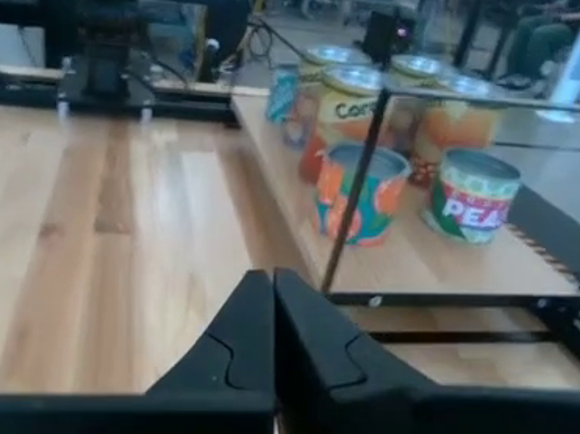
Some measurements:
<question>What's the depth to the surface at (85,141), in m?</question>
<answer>Roughly 0.574 meters.</answer>
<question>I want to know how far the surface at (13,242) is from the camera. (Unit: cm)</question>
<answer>Roughly 38.8 centimeters.</answer>
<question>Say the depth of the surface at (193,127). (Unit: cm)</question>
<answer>Roughly 67.8 centimeters.</answer>
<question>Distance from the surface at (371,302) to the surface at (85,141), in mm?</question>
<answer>Roughly 394 millimeters.</answer>
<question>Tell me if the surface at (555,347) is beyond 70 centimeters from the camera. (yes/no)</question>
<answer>No.</answer>
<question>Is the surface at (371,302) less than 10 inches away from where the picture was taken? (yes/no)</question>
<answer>No.</answer>
